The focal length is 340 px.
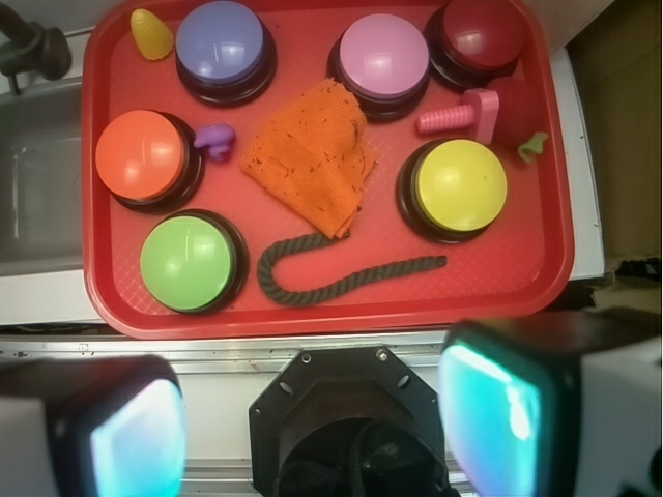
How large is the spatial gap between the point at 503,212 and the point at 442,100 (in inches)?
4.30

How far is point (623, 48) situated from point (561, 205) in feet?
0.481

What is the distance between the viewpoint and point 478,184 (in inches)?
10.03

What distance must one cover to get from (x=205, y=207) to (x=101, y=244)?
94 mm

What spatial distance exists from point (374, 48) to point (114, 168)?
0.723ft

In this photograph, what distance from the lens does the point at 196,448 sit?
0.915ft

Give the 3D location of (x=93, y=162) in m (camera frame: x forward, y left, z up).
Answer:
(0.275, 0.185, 0.076)

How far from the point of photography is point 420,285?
11.10 inches

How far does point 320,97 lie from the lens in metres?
0.255

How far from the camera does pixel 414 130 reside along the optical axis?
287 mm

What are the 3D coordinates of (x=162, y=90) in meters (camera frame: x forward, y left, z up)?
(0.292, 0.134, 0.143)

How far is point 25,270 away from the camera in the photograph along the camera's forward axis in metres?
0.294

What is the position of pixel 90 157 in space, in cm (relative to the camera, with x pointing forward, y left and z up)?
(27.5, 18.8, 8.0)

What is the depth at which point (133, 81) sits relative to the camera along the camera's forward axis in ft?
0.958

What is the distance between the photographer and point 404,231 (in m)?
0.284

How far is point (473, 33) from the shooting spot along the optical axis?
0.261 m

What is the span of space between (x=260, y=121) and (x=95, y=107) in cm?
14.4

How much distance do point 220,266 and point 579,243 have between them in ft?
1.000
